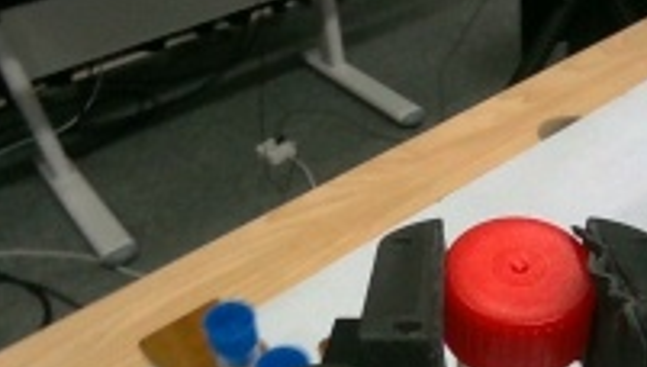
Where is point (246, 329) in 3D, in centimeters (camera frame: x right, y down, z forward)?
(-2.4, 4.7, 22.7)

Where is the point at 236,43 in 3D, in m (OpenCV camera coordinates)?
(-0.254, -0.425, 2.288)

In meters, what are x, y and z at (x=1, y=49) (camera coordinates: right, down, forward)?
(-0.629, -0.260, 1.561)

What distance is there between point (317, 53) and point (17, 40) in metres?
0.771

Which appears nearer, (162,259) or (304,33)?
(162,259)

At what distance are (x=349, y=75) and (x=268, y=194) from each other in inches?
18.93

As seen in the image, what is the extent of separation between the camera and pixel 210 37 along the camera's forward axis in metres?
2.340

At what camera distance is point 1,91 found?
2.136m

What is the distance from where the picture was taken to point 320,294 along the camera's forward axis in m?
0.409

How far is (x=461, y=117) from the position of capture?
0.585 metres

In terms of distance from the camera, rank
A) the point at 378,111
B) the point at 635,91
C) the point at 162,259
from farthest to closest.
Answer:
the point at 378,111 > the point at 162,259 > the point at 635,91

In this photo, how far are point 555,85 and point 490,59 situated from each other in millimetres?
1428

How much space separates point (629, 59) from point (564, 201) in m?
0.256

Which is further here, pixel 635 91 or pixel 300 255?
pixel 635 91

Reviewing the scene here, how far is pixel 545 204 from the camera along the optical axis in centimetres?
44.5

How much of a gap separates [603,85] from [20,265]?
4.278ft

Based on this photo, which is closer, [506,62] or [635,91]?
[635,91]

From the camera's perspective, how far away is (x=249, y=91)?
2.017 metres

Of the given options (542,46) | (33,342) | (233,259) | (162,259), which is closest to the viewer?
(33,342)

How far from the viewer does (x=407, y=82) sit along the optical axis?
1.943m

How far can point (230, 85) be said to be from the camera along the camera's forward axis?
2.069 metres

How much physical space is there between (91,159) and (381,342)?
1850mm

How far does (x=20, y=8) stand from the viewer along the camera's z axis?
1606mm
